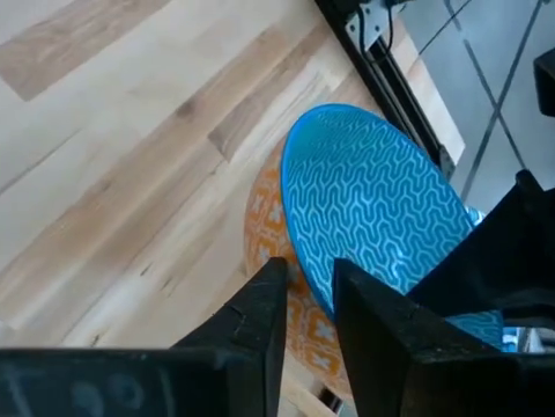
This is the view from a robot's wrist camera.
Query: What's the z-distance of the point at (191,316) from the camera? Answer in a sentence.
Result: That's 401 mm.
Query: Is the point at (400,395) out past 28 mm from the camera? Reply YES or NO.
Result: YES
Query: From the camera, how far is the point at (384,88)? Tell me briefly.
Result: Around 556 mm.
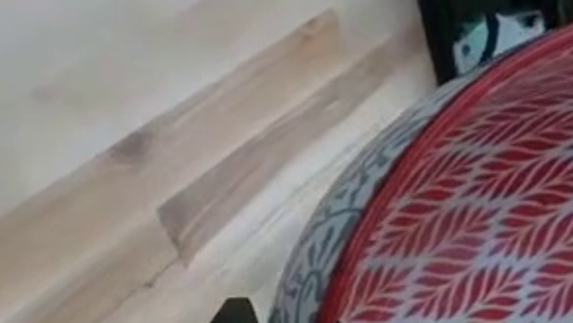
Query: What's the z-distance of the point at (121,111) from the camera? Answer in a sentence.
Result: That's 326 mm.
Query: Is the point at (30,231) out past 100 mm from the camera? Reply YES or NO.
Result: YES
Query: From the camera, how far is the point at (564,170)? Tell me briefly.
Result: Around 132 mm.
